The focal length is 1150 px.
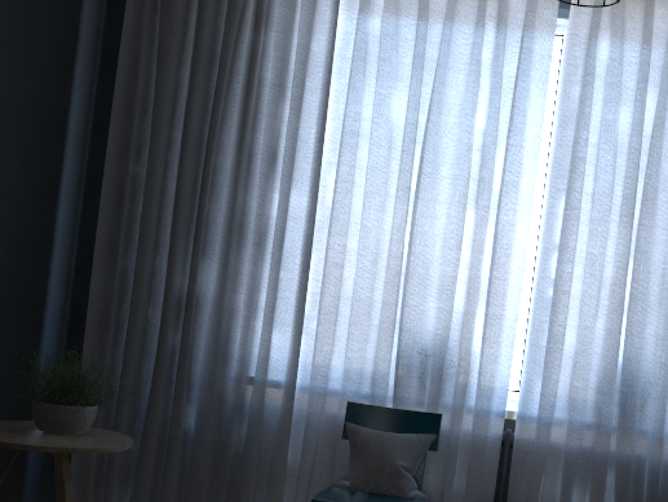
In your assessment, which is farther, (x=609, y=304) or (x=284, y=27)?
(x=284, y=27)

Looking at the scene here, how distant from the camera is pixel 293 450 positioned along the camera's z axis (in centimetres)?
495

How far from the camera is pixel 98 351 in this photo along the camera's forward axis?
16.8 ft

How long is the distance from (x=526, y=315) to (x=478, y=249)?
59 centimetres

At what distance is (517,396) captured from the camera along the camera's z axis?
5.18 metres

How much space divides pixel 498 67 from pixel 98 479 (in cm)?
249

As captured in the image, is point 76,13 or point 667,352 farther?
point 76,13

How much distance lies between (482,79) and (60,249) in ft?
6.58

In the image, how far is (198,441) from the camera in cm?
501

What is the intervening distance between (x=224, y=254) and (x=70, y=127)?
89 centimetres

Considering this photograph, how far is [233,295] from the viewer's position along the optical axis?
506cm

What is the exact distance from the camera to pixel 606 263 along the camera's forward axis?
4.75 metres

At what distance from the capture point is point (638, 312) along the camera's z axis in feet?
15.3

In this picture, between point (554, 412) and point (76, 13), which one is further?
point (76, 13)

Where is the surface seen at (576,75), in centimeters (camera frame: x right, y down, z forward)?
(103, -74, 481)

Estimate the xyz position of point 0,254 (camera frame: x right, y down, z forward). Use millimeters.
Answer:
(-1305, 17, 4705)

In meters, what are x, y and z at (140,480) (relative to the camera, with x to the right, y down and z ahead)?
(-0.83, 1.00, 5.05)

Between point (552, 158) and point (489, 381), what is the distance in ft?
3.21

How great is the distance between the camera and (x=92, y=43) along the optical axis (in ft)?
17.5

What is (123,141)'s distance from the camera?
516cm

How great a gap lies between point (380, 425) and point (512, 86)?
1.54 metres
